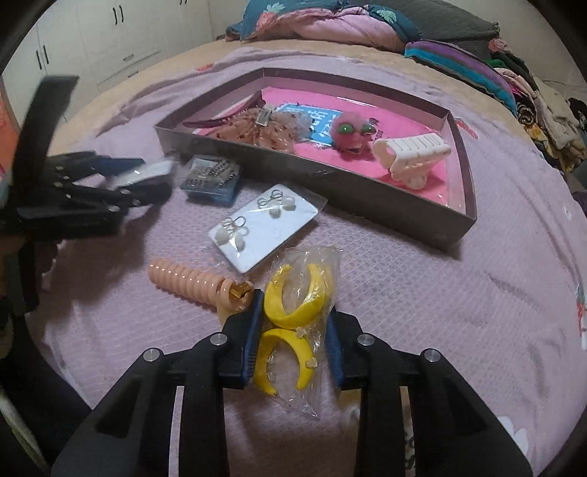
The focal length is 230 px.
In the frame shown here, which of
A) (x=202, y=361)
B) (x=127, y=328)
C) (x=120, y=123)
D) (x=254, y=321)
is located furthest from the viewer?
(x=120, y=123)

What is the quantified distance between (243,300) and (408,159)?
15.0 centimetres

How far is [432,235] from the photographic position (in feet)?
0.44

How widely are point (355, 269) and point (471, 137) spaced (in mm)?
325

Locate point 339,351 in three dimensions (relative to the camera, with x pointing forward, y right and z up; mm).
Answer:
(74, 18, -40)

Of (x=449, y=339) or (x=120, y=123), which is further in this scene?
(x=120, y=123)

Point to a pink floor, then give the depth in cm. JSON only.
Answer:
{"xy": [435, 185], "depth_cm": 17.7}

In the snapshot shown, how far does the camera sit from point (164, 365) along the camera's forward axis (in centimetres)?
6.1

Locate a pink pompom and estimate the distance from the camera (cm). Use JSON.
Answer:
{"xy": [350, 135], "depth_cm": 18.0}

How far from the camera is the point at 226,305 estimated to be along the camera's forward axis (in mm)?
107

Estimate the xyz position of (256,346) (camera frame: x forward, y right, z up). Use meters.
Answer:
(0.088, -0.015, -0.045)

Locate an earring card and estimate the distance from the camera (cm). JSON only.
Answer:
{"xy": [264, 228], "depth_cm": 13.4}

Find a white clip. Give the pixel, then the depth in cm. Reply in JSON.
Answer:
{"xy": [410, 154], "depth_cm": 14.6}

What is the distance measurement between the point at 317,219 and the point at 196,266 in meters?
0.09

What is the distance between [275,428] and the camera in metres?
0.09

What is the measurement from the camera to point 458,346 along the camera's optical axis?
0.10m

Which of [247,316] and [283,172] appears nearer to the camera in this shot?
[247,316]

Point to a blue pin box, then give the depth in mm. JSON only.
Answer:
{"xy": [211, 180], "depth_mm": 158}

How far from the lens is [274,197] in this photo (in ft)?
0.49

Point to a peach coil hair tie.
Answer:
(191,282)

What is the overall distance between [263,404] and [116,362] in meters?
0.10

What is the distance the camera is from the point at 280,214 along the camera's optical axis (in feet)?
0.46

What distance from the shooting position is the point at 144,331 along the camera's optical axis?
0.11 m
